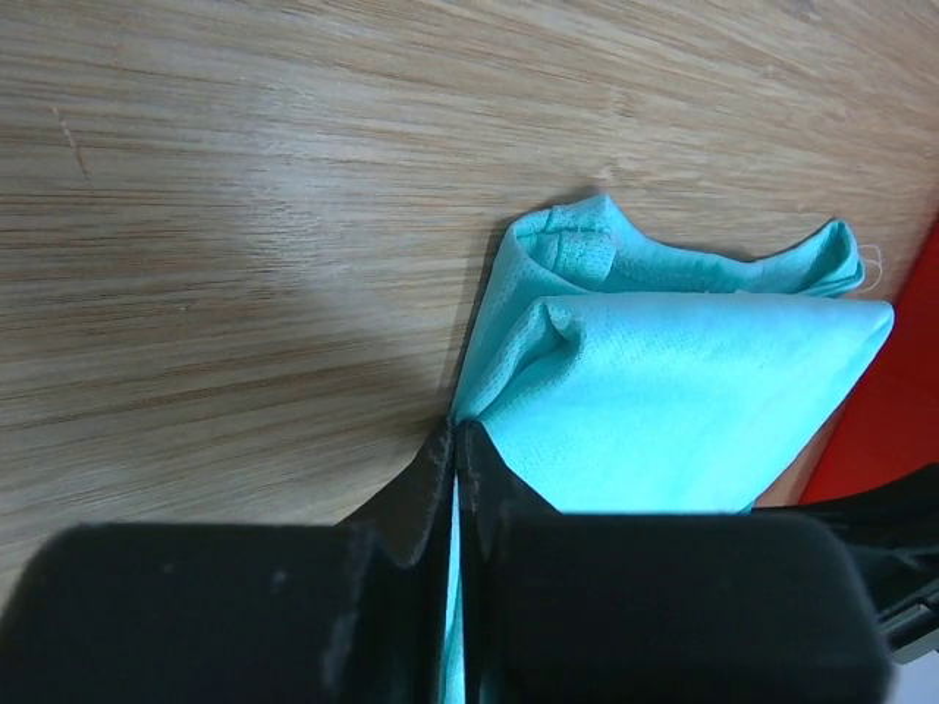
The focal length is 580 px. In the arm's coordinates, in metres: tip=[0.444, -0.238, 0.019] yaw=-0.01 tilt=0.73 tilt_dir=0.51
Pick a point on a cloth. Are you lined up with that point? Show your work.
Cloth: at (643, 374)
Going straight down, the gripper lands at: (450, 419)
Error right in the image ≈ 0.050 m
Error up in the image ≈ 0.006 m
Image right, in the arm's axes = (cos(yaw), sin(yaw)) = (cos(-0.01), sin(-0.01)) = (1.000, -0.010)
Image up, in the arm's axes = (-sin(yaw), cos(yaw)) = (0.010, 1.000)
Move = error right · image right + error up · image up = 0.050 · (1.000, -0.010) + 0.006 · (0.010, 1.000) = (0.050, 0.005) m
Target = tip + move = (0.444, -0.238) + (0.050, 0.005) = (0.494, -0.233) m
Distance to move = √(0.050² + 0.005²) = 0.050 m
Lined up (within 0.02 m)? 0.050 ≥ 0.02, so no
